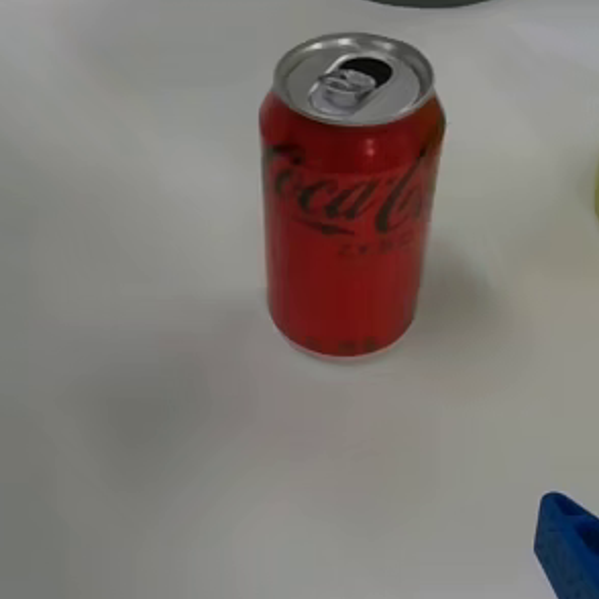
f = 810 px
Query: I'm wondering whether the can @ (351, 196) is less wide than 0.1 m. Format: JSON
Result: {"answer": true}
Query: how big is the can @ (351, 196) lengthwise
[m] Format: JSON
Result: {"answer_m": 0.130}
